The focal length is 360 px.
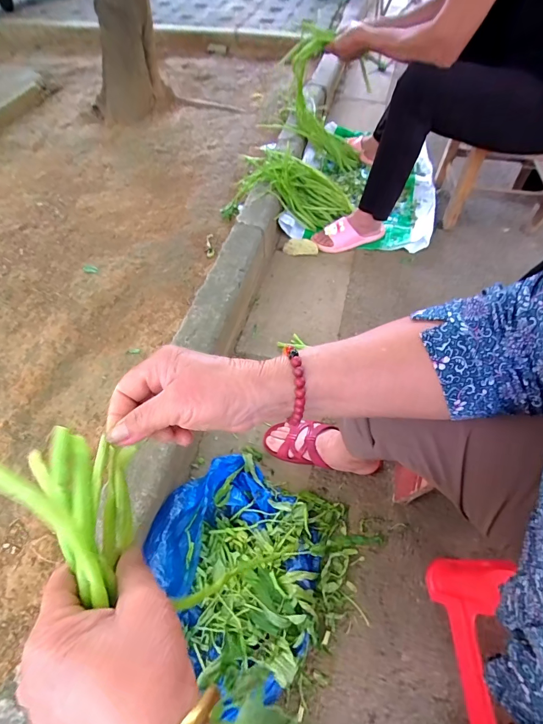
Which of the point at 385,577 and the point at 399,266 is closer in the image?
the point at 385,577

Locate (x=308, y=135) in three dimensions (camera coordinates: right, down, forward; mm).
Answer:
(132, -810, 1274)

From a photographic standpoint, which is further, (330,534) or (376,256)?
(376,256)

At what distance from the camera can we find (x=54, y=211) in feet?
3.945

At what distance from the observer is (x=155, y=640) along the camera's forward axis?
185mm

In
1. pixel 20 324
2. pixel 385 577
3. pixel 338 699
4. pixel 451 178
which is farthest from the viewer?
pixel 451 178

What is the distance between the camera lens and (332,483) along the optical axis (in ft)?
2.390

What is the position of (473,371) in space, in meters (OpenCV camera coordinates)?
(0.151, 0.007, 0.267)

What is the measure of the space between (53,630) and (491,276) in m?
1.224

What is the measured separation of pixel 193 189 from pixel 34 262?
0.562m

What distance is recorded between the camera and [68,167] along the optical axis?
132.2cm

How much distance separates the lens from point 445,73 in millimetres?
808

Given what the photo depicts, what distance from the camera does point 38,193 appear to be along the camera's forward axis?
126.2 centimetres

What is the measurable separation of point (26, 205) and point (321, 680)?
60.56 inches

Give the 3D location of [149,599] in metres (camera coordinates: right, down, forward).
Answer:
(-0.069, 0.134, 0.202)

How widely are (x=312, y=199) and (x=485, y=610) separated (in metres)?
1.083

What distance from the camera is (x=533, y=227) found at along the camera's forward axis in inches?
44.07

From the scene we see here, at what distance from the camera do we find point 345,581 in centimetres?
63.3

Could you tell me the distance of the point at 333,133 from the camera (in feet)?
4.372

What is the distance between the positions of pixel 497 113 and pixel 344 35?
0.420m

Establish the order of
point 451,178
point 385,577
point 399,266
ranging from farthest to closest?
point 451,178, point 399,266, point 385,577

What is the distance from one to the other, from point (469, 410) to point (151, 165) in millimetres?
1469

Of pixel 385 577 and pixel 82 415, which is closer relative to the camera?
pixel 385 577
